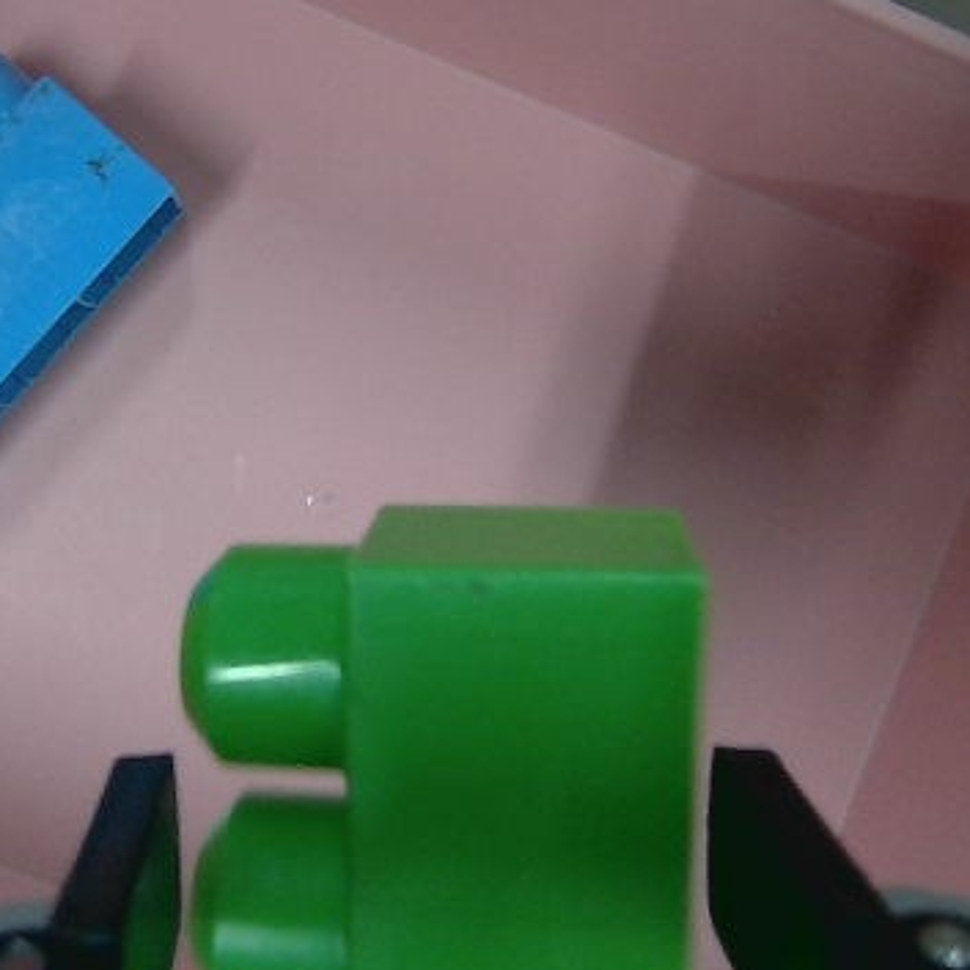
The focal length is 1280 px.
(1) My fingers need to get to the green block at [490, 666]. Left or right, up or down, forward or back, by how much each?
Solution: 4 millimeters to the right; 24 millimeters up; 14 millimeters back
